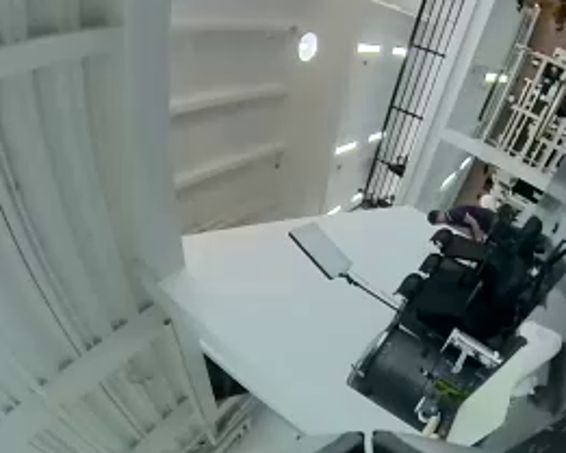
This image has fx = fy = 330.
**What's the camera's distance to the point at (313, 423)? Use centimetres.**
Roughly 177.3 cm from the viewpoint.

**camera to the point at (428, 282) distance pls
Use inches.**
Somewhere near 101.7 in.

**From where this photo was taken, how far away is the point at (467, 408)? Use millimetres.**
I'd say 913 mm.

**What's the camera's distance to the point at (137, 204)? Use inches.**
I'd estimate 78.0 in.

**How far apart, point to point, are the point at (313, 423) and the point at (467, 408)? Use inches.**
Approximately 44.6 in.

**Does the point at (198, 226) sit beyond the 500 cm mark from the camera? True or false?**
True.

